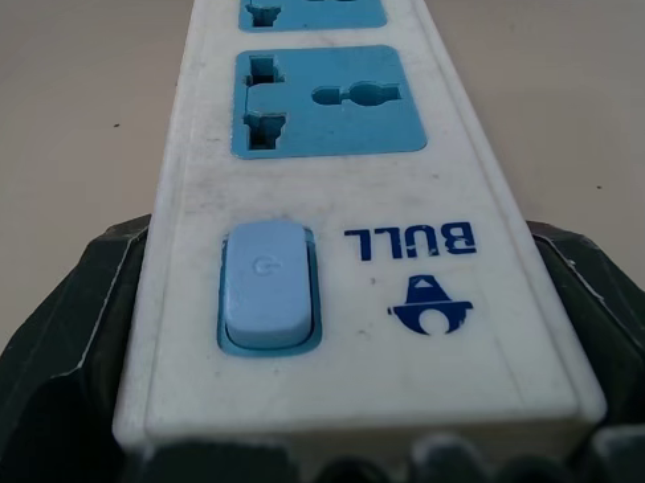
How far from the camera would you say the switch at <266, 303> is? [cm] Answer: 6.3 centimeters
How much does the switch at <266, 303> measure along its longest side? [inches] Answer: 0.6 inches
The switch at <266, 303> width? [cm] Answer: 1.0 centimeters
